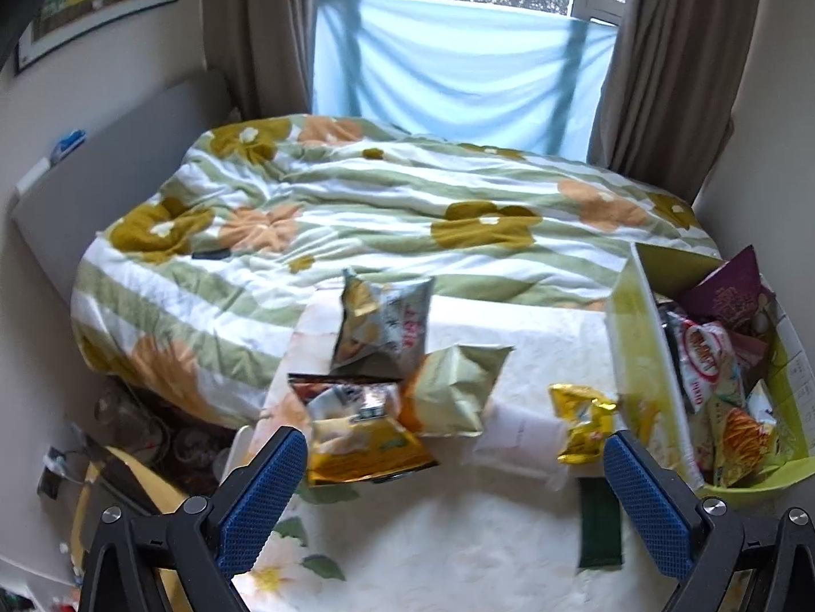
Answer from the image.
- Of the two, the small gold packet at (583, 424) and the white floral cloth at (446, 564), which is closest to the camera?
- The white floral cloth
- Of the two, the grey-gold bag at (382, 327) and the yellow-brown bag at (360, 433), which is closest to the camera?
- The yellow-brown bag
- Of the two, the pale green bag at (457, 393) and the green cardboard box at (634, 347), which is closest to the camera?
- The pale green bag
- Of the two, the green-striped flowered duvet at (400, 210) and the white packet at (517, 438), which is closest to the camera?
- The white packet
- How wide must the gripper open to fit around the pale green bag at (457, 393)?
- Approximately 7.6 centimetres
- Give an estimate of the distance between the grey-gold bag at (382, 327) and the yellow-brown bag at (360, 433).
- Approximately 11.5 centimetres
